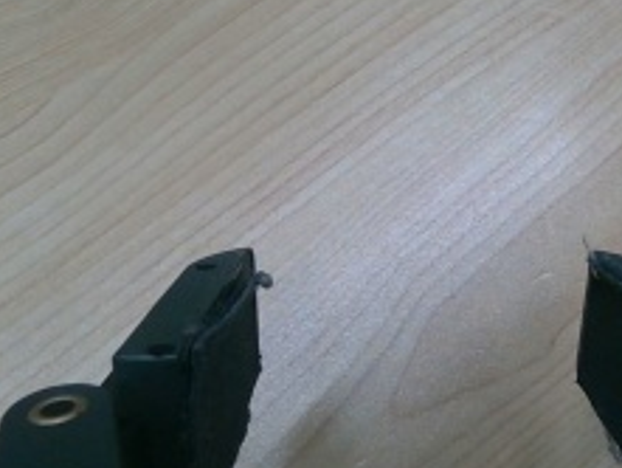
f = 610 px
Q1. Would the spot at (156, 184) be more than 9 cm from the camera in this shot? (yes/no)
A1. Yes

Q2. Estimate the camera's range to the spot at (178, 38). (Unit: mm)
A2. 184 mm

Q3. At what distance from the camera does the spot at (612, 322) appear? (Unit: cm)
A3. 8.5 cm

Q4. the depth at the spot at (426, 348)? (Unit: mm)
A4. 123 mm

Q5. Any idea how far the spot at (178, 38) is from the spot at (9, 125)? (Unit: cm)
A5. 5.2 cm

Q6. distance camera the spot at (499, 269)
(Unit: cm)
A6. 13.0 cm

